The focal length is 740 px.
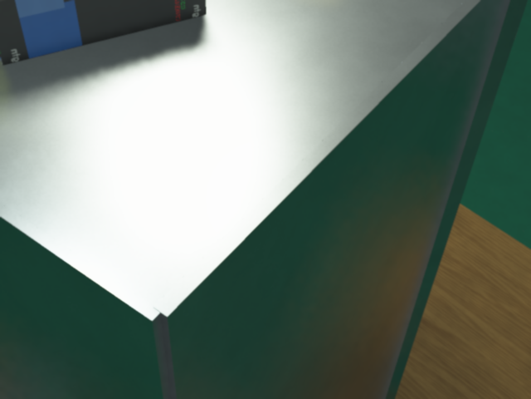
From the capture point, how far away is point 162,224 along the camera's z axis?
0.242 metres

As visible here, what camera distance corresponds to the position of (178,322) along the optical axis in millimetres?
226

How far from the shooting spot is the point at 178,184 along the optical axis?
25.4 centimetres

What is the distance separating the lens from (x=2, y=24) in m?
0.283

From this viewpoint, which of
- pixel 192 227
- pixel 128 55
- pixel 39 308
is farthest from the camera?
pixel 128 55

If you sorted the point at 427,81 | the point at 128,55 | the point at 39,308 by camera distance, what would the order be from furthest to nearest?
the point at 427,81 → the point at 128,55 → the point at 39,308

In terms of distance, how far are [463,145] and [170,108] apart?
237 mm

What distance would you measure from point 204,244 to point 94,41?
118 millimetres

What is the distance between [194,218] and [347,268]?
13.7cm

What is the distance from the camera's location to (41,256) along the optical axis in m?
0.241

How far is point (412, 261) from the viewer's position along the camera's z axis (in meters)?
0.496

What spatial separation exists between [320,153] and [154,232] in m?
0.068

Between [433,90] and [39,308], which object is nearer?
[39,308]

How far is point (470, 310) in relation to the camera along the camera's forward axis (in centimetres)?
102.1

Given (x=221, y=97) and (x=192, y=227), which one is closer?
(x=192, y=227)

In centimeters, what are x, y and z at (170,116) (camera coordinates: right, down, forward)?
(-3.6, -3.1, 27.8)

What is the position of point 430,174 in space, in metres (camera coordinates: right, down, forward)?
(0.093, -0.014, 0.419)

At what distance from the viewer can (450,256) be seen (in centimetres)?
108.5

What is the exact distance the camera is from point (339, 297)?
376mm

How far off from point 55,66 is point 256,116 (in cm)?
8.5

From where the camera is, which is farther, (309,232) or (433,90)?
(433,90)

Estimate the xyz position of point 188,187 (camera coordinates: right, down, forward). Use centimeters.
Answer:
(-2.6, -0.4, 25.4)

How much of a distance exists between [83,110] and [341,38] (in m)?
0.113
